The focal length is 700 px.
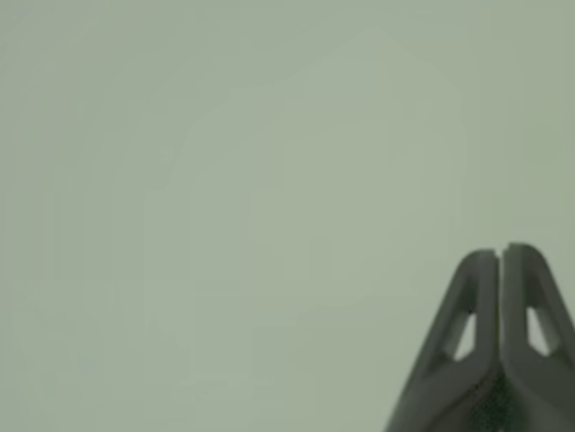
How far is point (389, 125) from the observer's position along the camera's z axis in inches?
23.31

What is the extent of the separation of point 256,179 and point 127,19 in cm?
15.4

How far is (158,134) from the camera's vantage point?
0.602m

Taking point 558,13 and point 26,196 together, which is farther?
point 26,196

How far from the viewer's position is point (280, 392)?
70.6 centimetres

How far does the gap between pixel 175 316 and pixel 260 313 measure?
3.05 inches

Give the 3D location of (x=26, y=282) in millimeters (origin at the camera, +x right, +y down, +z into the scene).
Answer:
(-216, 58, 667)

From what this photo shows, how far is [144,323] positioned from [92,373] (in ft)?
0.253

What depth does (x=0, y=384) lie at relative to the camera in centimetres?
73.9

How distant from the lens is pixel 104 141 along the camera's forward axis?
0.607 m

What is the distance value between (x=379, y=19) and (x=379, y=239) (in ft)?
0.641

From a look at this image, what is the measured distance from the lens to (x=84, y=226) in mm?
640

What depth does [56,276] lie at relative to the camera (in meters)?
0.662

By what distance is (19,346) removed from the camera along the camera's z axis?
70.0 centimetres

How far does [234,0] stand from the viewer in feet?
1.815

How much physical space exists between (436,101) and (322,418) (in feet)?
1.123

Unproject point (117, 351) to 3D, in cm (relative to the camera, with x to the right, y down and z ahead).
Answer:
(-15.1, 12.6, 69.9)

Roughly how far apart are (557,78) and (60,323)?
0.488 m

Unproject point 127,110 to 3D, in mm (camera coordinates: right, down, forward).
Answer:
(-119, -82, 593)
